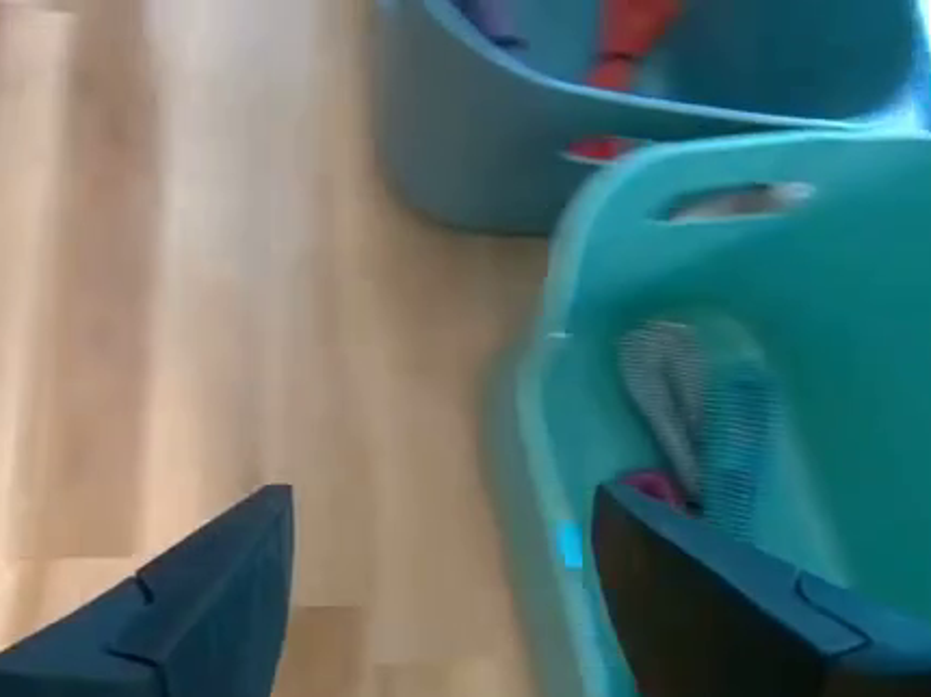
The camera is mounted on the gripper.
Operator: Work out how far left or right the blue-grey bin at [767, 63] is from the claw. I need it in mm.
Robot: 157 right
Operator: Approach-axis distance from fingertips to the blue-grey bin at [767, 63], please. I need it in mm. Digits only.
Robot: 243
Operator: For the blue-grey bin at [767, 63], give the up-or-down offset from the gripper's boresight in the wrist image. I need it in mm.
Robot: 84 up
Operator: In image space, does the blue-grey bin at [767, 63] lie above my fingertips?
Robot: yes
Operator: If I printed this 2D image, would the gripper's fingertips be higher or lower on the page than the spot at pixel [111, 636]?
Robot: higher
